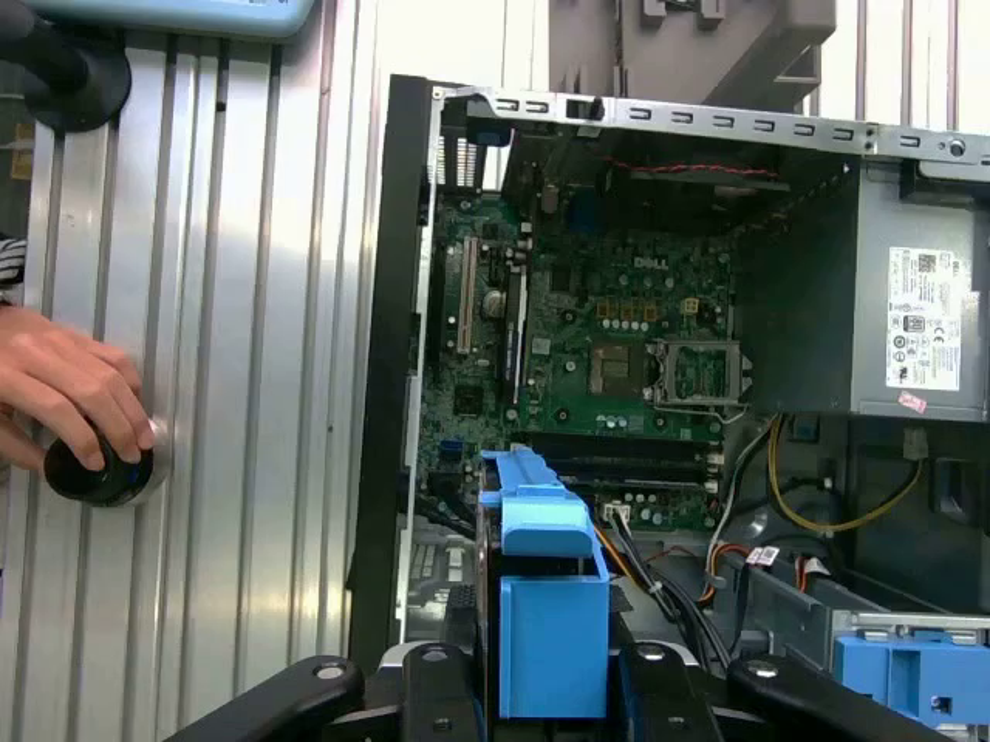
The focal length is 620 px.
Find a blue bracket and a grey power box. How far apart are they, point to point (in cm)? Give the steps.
Blue bracket: at (551, 614), depth ≈ 11.6 cm
Grey power box: at (863, 316), depth ≈ 33.3 cm
Offset across the image ≈ 20.8 cm
Depth offset = 33.3 − 11.6 = 21.7 cm
Straight-line distance = √(offset across the image² + depth offset²) = √(20.8² + 21.7²) = 30.1 cm
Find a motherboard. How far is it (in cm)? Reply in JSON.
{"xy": [579, 339], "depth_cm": 46.6}
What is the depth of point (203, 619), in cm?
46.0
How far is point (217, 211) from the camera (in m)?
0.480
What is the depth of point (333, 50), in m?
0.486
